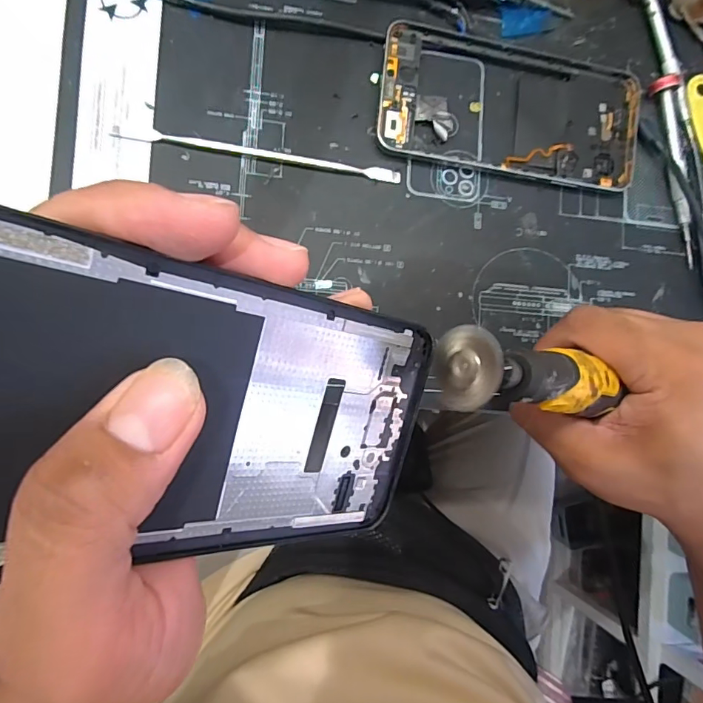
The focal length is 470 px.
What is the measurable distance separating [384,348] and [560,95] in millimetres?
247

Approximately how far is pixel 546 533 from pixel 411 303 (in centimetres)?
35.1

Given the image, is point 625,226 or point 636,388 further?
point 625,226

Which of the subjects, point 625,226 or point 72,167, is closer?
point 72,167

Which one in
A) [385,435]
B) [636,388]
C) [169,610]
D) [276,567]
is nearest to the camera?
[169,610]

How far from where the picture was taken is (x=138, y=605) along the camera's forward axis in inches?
4.02

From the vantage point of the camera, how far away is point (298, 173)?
0.905 ft

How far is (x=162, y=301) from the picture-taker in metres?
0.108

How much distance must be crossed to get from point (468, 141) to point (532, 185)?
48 mm

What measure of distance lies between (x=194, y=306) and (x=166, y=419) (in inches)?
1.11

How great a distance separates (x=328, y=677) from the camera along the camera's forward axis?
25.6 cm

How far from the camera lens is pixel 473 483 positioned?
49.6 centimetres

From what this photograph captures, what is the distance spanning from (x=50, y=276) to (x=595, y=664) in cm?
125.5

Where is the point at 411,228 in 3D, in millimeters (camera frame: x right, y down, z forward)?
(36, -73, 285)

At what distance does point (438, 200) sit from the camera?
289mm

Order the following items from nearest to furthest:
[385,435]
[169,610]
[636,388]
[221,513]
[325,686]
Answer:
[169,610] → [221,513] → [385,435] → [636,388] → [325,686]

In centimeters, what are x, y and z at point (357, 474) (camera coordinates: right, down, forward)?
(0.2, 4.2, 15.9)

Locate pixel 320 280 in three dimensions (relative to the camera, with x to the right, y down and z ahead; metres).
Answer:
(-0.018, -0.041, 0.274)

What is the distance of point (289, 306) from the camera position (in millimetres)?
128

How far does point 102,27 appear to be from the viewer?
263 mm

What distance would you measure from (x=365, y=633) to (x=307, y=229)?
0.244m

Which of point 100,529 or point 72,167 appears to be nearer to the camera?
point 100,529

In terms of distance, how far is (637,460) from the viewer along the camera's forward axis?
204 mm
